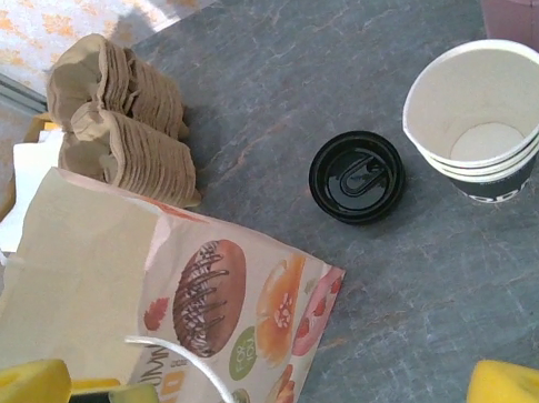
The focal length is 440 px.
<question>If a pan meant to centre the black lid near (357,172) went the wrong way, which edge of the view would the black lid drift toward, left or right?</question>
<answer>Right.</answer>
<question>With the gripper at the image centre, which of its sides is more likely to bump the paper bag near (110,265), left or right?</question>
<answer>Left.</answer>
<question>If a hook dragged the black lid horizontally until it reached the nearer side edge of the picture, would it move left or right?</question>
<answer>Right.</answer>
